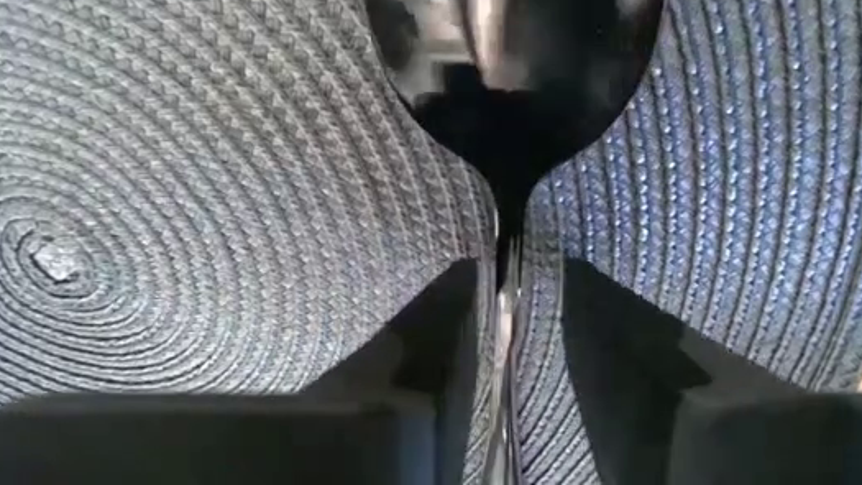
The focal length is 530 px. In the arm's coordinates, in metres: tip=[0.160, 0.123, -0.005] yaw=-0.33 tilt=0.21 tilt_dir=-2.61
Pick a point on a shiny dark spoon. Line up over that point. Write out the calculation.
Shiny dark spoon: at (509, 25)
Going straight down, the gripper lands at: (524, 281)
Error right in the image ≈ -0.004 m
Error up in the image ≈ 0.052 m
Image right, in the arm's axes = (cos(yaw), sin(yaw)) = (cos(-0.33), sin(-0.33)) = (0.946, -0.324)
Image up, in the arm's axes = (-sin(yaw), cos(yaw)) = (0.324, 0.946)
Move = error right × image right + error up × image up = -0.004 × (0.946, -0.324) + 0.052 × (0.324, 0.946) = (0.013, 0.050) m
Goal = tip + move = (0.160, 0.123) + (0.013, 0.050) = (0.173, 0.173) m
Distance to move = √(0.013² + 0.050²) = 0.052 m
Lined up before the move (within 0.02 m)? 0.052 ≥ 0.02, so no
